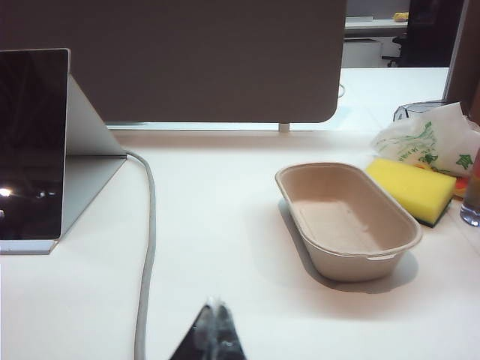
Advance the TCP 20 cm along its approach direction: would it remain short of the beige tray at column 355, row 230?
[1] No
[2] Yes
2
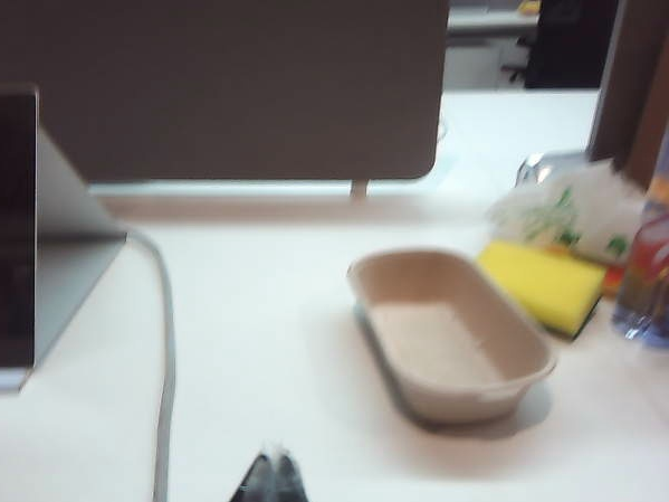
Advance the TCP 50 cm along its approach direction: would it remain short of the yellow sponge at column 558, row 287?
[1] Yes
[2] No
2
